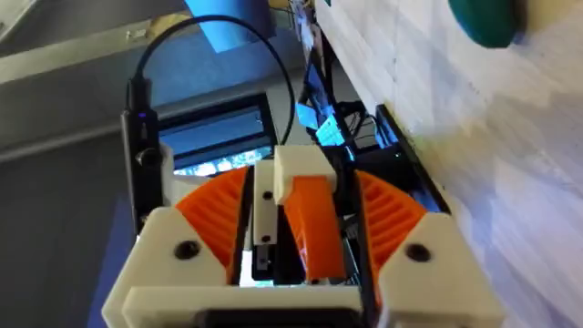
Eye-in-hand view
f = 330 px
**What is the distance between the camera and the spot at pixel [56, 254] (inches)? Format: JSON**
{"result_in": 125.5}

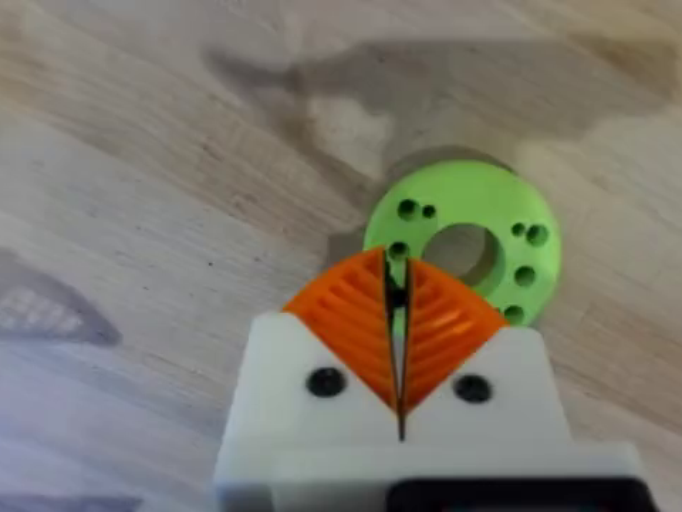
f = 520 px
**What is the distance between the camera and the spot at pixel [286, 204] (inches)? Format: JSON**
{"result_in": 9.6}

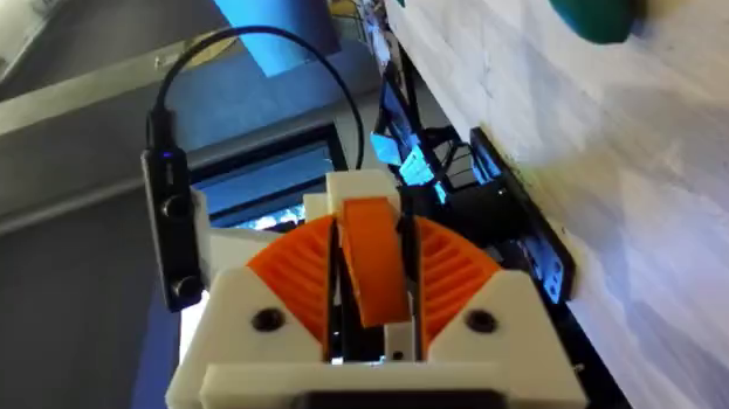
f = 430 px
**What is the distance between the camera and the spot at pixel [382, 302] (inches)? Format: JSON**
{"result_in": 6.5}

